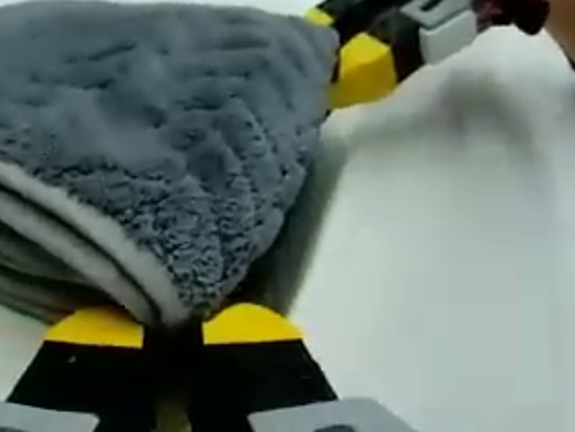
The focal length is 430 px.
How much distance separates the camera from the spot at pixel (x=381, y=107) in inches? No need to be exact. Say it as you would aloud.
Ten inches
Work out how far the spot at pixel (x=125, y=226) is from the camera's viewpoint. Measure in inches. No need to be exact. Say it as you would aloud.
Four inches
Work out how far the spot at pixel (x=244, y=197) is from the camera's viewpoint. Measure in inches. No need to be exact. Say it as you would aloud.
Five inches
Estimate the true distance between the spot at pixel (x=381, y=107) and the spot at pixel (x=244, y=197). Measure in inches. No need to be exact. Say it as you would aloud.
Seven inches
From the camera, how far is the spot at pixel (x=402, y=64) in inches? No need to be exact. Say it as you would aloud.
Eight inches
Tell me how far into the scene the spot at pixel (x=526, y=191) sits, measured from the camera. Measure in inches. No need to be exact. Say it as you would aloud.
Nine inches
